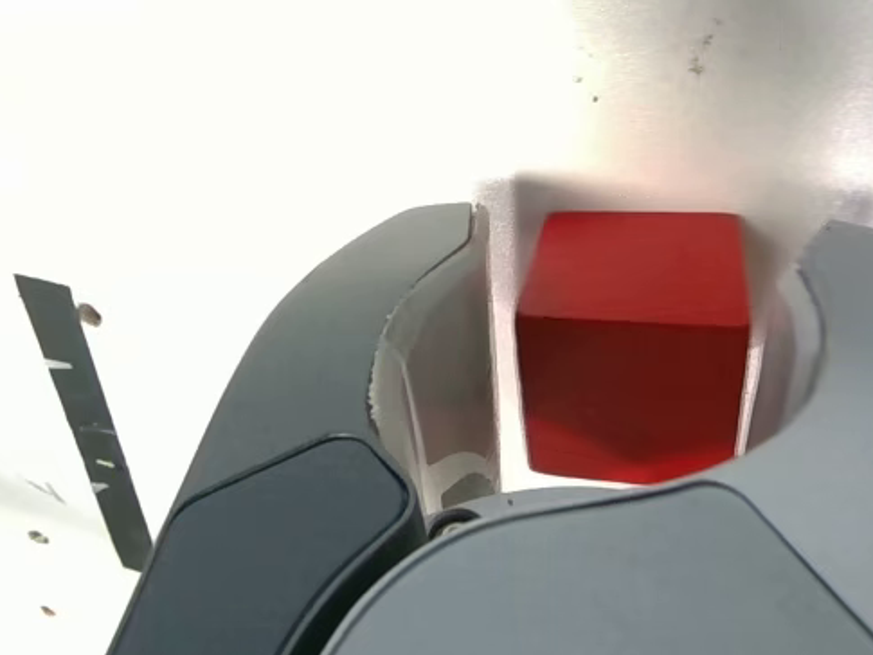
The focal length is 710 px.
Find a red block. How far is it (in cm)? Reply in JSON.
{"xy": [634, 351], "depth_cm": 11.5}
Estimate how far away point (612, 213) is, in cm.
15.3
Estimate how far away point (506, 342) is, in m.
0.179
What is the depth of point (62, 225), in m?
0.196
